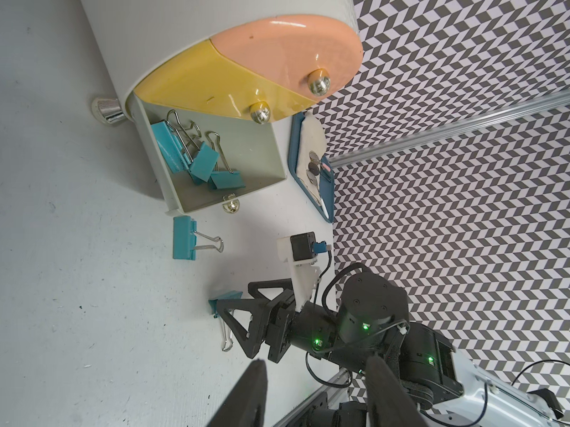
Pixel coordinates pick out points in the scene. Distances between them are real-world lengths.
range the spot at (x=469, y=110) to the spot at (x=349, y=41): 763 mm
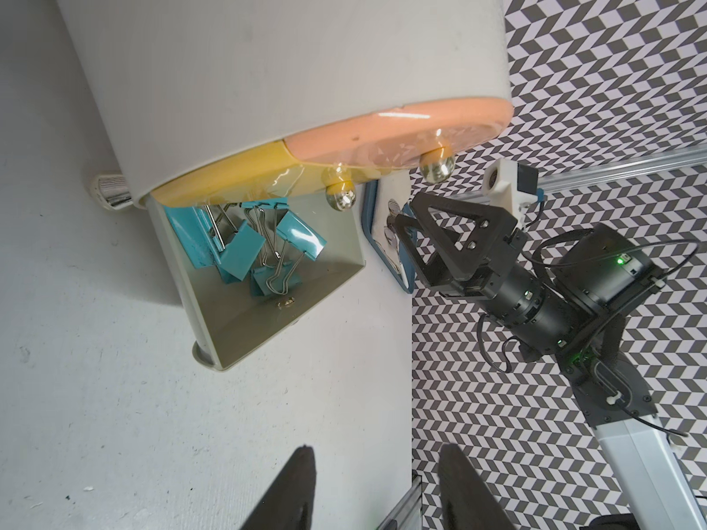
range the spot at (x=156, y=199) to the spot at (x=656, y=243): 960 mm
